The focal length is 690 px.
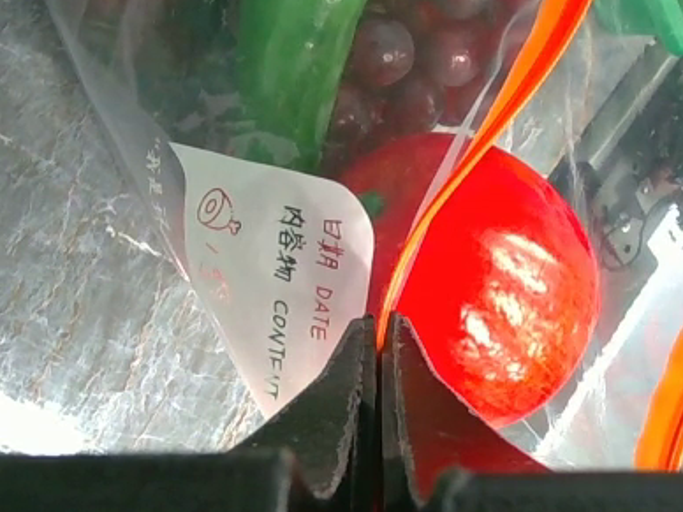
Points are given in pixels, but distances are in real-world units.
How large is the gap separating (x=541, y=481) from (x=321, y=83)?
147 millimetres

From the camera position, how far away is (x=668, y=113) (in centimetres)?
46.8

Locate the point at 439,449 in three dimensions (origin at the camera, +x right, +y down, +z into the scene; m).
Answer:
(0.012, 0.023, 0.081)

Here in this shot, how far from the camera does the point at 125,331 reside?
308 mm

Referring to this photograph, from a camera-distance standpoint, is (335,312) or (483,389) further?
(483,389)

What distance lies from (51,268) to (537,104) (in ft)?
0.92

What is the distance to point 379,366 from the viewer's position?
0.389ft

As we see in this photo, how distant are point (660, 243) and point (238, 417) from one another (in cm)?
33.6

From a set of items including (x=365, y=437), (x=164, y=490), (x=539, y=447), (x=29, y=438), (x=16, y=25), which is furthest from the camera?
(x=539, y=447)

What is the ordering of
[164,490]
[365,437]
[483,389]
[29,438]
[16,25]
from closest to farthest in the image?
[164,490] → [365,437] → [483,389] → [16,25] → [29,438]

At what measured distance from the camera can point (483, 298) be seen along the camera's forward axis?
0.16m

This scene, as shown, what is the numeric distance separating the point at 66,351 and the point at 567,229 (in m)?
0.22

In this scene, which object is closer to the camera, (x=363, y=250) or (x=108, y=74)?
(x=363, y=250)

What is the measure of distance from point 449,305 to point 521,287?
20 millimetres

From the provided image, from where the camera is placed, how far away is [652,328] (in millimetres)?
509

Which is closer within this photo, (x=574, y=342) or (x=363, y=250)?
(x=363, y=250)

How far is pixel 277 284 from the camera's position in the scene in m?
0.15

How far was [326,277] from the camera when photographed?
142 millimetres

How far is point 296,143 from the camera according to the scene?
17.3cm

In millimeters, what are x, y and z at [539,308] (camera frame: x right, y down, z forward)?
(48, 13, 166)

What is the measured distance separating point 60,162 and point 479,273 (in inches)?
7.61

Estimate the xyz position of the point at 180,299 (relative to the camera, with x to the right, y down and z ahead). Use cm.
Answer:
(-7.2, 2.0, 31.8)

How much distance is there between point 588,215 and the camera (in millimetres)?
448
